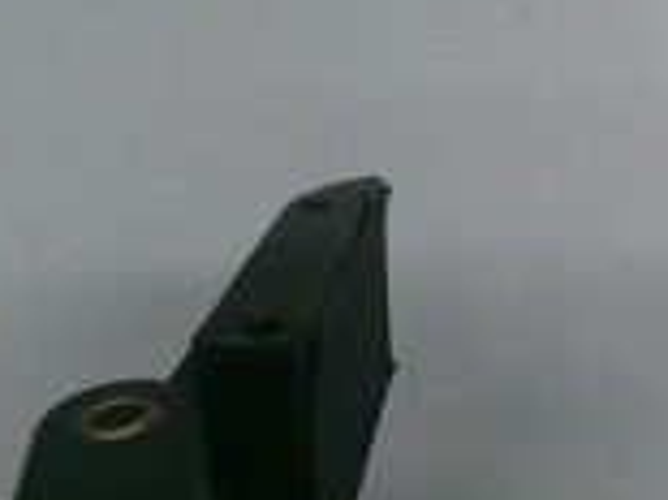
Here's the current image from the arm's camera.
- How far is the surface at (15,40) from where the picture was taken (centimetres)?
- 16.6 centimetres.
- Find out if the surface at (282,58) is farther than 27 centimetres from the camera
- No.
- Quick check: how far is the surface at (53,165) from the surface at (381,32) (centimetres)?
- 5.9 centimetres.
- Distance between the surface at (49,161) and the surface at (15,40) please
(in centimetres)
- 2.6 centimetres.
- the depth at the surface at (53,165) (centimetres)?
- 15.3 centimetres.
- I'd like the distance from the camera to the surface at (32,403). (in centimetres)
- 13.4 centimetres.
- Give an estimate of the distance between the surface at (385,433) and the surface at (282,58). (in centimetres)
- 7.0 centimetres.
- i need the depth for the surface at (385,433)
(in centimetres)
- 13.2 centimetres.
